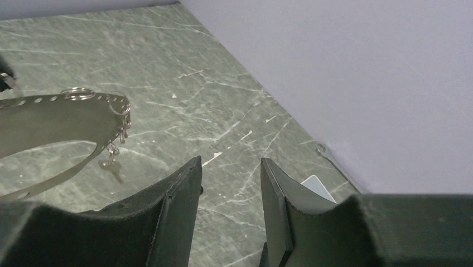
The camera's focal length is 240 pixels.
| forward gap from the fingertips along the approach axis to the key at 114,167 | 150 mm |
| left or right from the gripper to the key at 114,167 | left |
